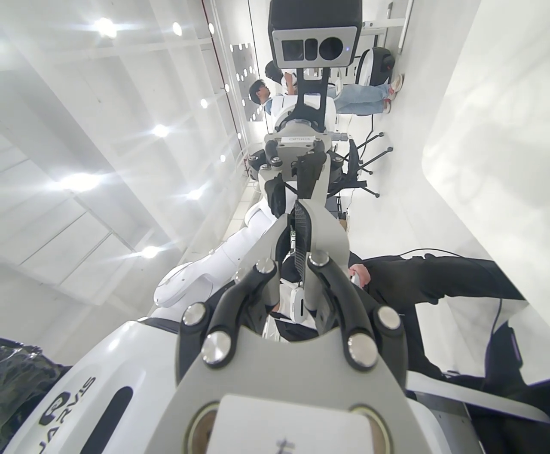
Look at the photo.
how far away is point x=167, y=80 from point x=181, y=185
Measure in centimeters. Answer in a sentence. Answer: The real-world distance between point x=181, y=185 and point x=167, y=80 is approximately 191.4 cm.
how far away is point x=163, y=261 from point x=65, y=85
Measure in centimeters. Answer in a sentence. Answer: The real-world distance between point x=65, y=85 and point x=163, y=261 is approximately 282.4 cm.
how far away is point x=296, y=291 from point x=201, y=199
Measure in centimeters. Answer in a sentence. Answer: The real-world distance between point x=201, y=199 and point x=296, y=291 is approximately 412.2 cm.
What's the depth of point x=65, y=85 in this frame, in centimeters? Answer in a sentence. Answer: The range from the camera to point x=65, y=85 is 233.1 cm.
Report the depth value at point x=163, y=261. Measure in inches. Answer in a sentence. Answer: From the lens, point x=163, y=261 is about 142.7 in away.
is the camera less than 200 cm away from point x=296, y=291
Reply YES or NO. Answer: YES
